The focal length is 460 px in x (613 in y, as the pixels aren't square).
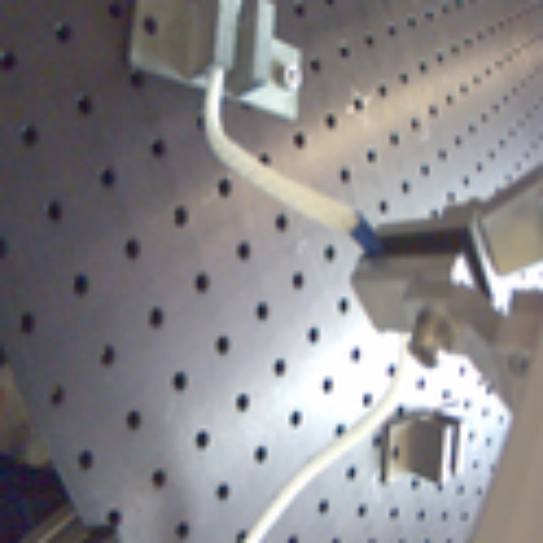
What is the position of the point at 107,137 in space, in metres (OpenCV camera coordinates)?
(-0.067, -0.041, 0.177)

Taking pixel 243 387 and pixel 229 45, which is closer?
pixel 229 45

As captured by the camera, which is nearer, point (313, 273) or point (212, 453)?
point (212, 453)

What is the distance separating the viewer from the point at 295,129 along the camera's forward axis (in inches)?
9.17

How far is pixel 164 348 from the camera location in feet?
0.641

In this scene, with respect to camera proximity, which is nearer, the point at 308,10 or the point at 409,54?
the point at 308,10

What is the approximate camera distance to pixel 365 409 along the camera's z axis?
10.66 inches

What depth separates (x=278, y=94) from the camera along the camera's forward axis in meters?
0.222

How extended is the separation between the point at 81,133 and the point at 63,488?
0.473ft

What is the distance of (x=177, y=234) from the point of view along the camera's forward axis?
197mm

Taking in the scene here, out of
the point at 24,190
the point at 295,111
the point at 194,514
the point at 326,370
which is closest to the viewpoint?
the point at 24,190

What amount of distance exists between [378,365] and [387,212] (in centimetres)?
7.1

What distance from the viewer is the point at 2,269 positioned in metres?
0.155

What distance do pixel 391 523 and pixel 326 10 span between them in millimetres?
251

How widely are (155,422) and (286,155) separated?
11.6 centimetres

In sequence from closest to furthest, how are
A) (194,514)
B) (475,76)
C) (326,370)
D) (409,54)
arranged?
(194,514), (326,370), (409,54), (475,76)

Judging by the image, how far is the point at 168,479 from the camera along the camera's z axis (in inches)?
7.76

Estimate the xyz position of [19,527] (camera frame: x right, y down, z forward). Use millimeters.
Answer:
(-136, 104, 209)

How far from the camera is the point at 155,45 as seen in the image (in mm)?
184

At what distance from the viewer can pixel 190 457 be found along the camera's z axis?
204 mm

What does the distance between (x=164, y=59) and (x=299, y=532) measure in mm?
198

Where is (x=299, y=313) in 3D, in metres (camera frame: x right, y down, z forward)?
(0.015, 0.016, 0.238)

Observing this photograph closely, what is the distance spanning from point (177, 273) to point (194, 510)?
0.085 metres
